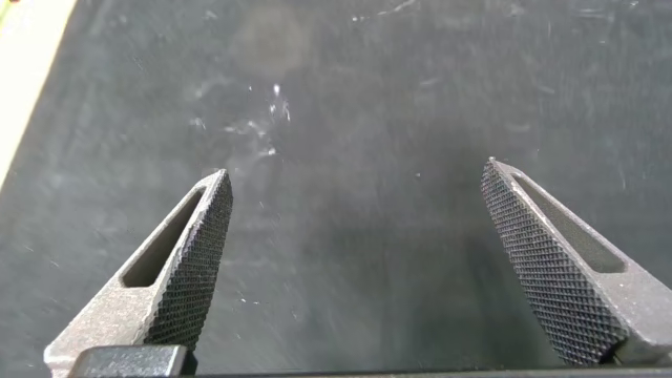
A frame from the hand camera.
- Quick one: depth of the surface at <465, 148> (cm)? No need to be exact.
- 24 centimetres.
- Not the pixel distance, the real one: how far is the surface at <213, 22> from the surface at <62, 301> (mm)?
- 255 millimetres.
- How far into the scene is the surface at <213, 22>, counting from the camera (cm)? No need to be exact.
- 31 centimetres.
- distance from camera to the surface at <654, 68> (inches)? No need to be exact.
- 10 inches.
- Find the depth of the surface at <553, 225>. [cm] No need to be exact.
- 10 centimetres.
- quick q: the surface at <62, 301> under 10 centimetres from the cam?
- Nope.
